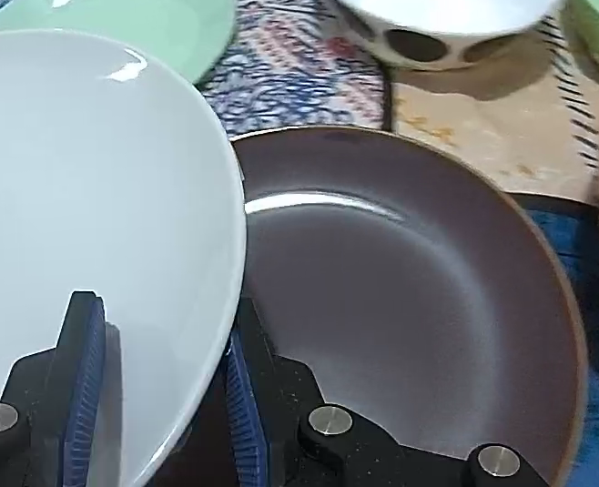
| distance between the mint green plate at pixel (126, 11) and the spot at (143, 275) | 26.9cm |
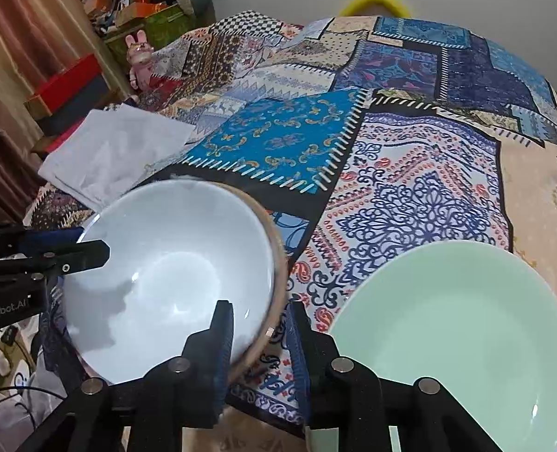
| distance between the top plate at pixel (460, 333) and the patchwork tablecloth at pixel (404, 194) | 12.2cm |
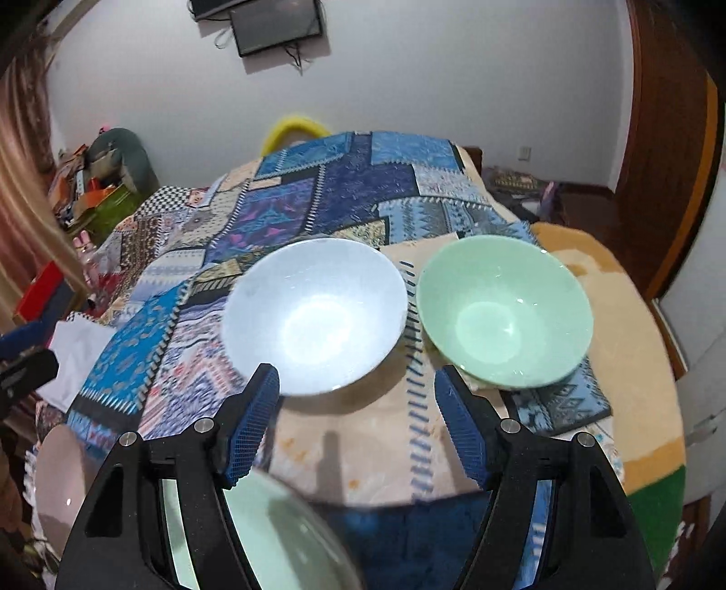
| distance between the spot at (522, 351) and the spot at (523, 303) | 4.3cm |
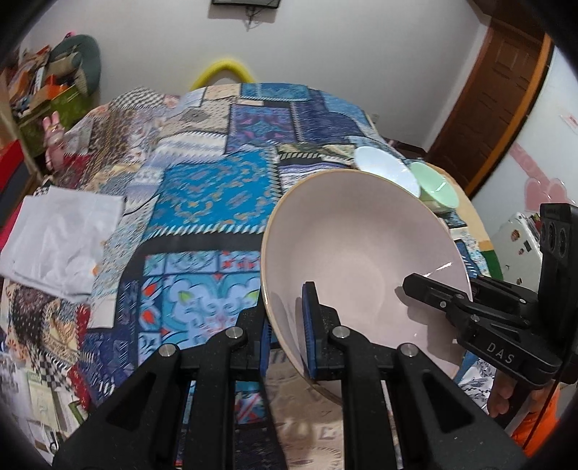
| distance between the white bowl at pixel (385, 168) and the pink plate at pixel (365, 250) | 31.9cm |
